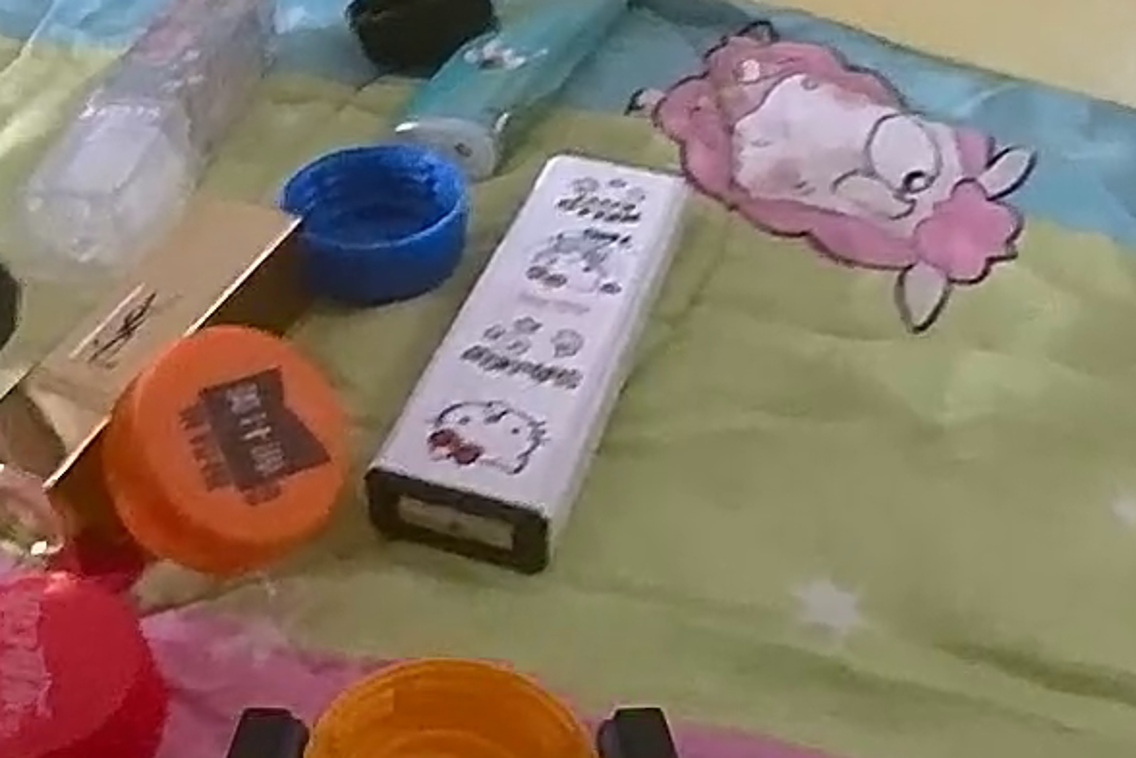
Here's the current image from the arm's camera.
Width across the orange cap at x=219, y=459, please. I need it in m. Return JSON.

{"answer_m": 0.031}

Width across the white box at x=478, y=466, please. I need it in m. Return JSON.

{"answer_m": 0.025}

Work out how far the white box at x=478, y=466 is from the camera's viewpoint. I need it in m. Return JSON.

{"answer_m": 0.150}

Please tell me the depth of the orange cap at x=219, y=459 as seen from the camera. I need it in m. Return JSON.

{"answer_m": 0.142}

